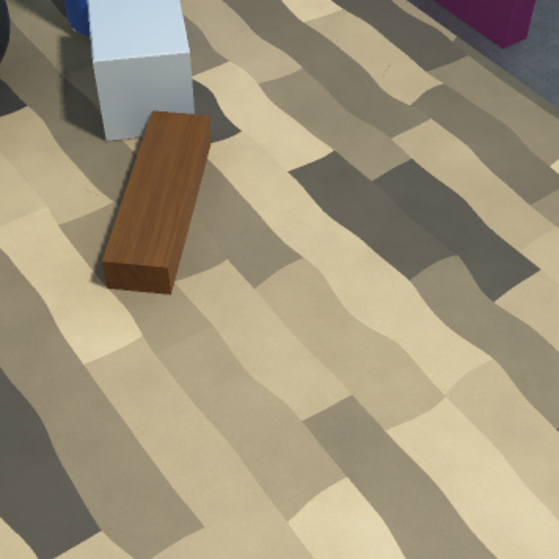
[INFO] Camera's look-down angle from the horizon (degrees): 48
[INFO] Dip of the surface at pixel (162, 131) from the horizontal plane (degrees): 0
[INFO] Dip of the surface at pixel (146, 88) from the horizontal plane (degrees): 90
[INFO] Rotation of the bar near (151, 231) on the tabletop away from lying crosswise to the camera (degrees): 83
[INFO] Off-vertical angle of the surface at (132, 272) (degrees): 1
